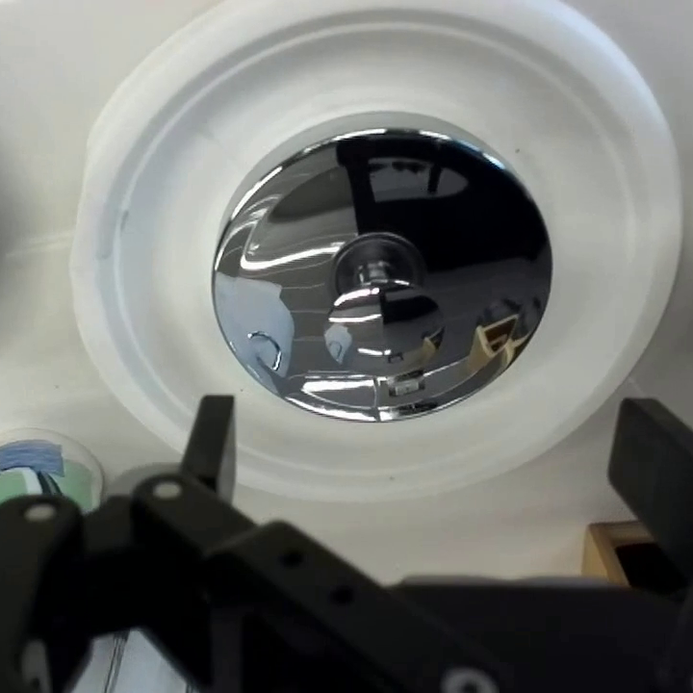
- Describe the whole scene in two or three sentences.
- A shiny metal lid with a round knob sits on a white plate, on a white surface. Black gripper parts reach in from the bottom of the view. Part of a wooden object shows at the lower right, and something round with green and blue on it is at the lower left.
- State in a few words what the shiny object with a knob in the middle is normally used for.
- Covering a pot or pan
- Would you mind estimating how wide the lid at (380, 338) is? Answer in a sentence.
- From the image, the width of the lid at (380, 338) is estimated at 130 mm.
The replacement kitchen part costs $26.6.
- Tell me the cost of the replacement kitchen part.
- The replacement kitchen part costs $26.6.
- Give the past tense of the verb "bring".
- The past tense of "bring" is "brought".
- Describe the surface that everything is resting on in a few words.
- A plain white surface
